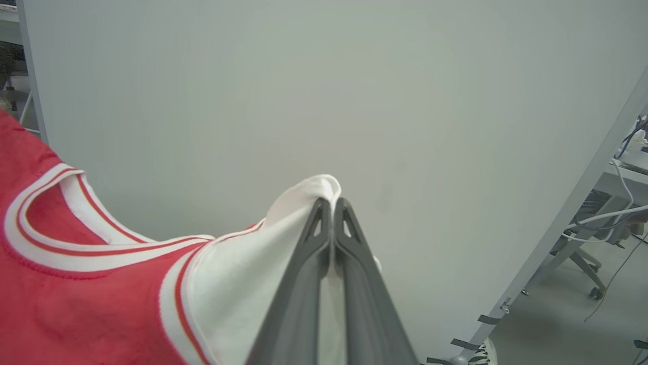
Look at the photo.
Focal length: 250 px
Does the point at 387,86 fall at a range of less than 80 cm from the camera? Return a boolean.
True

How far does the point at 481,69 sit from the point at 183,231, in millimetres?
726 mm

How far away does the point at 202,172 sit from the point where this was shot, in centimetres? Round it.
56 cm

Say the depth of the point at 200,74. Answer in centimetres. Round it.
48 cm

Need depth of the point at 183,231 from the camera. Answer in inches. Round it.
25 in

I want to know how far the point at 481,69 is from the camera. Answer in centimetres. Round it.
37 cm

